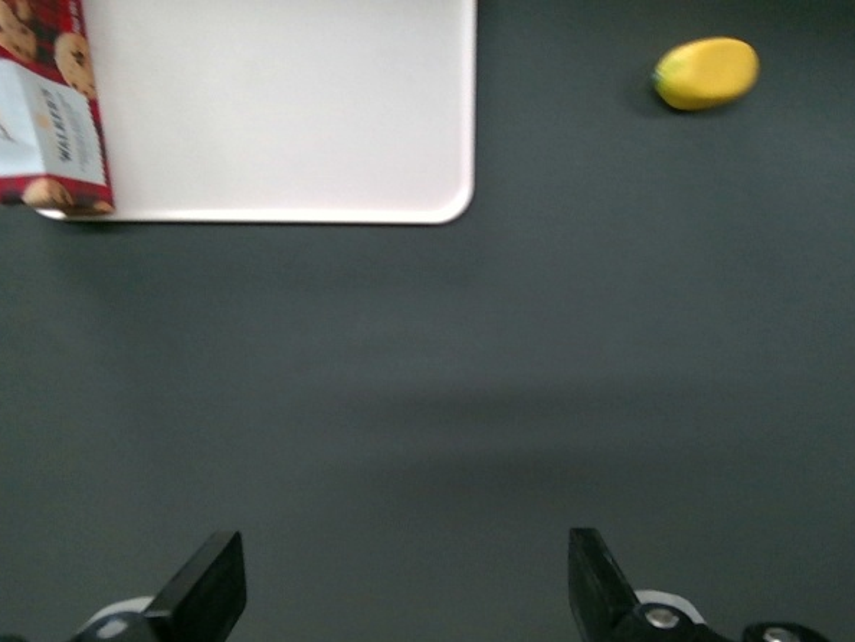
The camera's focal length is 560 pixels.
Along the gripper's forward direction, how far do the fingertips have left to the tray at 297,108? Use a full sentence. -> The approach depth from the fingertips to the tray at 297,108 is about 33.7 centimetres.
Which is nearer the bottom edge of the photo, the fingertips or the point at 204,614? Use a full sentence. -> The point at 204,614 is nearer the bottom of the photo than the fingertips.
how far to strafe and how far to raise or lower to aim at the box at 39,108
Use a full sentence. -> Lining the jaws up with the box at 39,108 requires a translation of 27.1 centimetres to the left and 18.4 centimetres up.
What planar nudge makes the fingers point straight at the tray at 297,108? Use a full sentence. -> The planar move that aligns the end effector with the tray at 297,108 is 10.7 centimetres to the left and 20.3 centimetres up.
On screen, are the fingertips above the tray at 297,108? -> No.
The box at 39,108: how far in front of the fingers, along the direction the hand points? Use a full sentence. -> Along the tool axis, the box at 39,108 sits beyond the tool tip by 26.4 centimetres.
